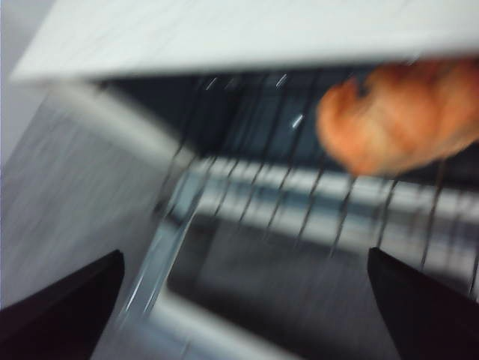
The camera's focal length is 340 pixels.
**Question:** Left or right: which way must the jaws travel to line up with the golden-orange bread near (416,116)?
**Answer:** right

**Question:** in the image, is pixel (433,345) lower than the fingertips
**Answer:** yes

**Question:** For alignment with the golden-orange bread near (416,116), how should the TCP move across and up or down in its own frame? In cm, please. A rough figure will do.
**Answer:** 8 right, then 4 up

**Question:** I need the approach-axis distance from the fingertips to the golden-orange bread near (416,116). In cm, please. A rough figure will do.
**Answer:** 5

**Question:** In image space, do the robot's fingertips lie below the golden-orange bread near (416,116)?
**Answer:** yes

